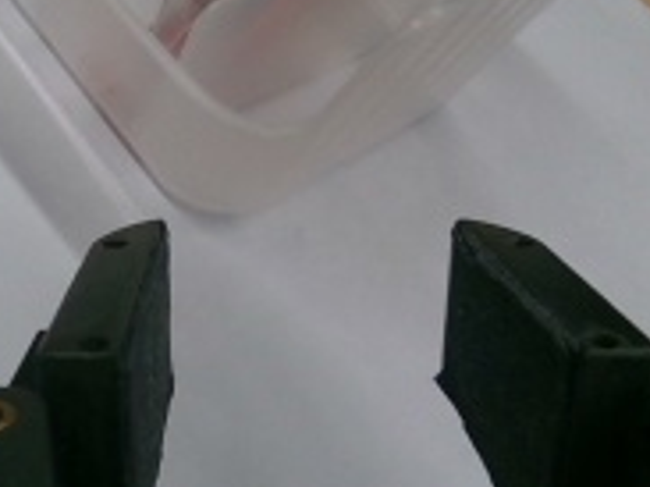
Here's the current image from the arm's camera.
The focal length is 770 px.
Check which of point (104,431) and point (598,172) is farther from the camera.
I think point (598,172).
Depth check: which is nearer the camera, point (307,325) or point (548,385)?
It's point (548,385).
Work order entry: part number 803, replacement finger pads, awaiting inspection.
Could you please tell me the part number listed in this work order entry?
Part number 803
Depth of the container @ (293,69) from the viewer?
Approximately 239 millimetres.
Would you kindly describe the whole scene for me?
Two black gripper fingers reach in from the lower left and lower right, with an open gap between them. Beyond them, a translucent plastic container with something reddish inside sits on a pale surface. The picture is rather blurry.
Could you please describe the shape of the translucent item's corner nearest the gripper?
The corner is smoothly rounded.
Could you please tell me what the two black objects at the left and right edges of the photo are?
The gripper's fingers
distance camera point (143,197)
It's about 216 millimetres away.
